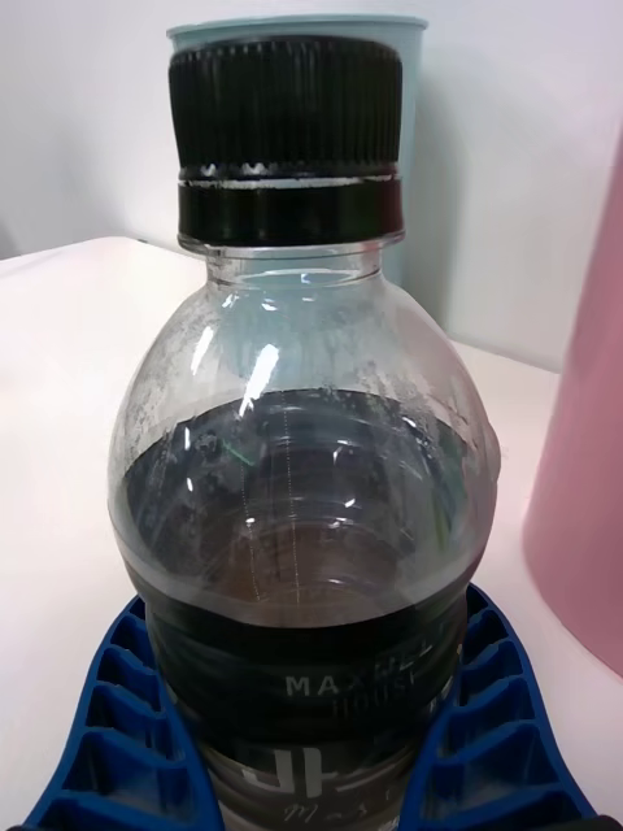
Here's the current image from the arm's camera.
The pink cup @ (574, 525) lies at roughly 19.3 centimeters from the camera.
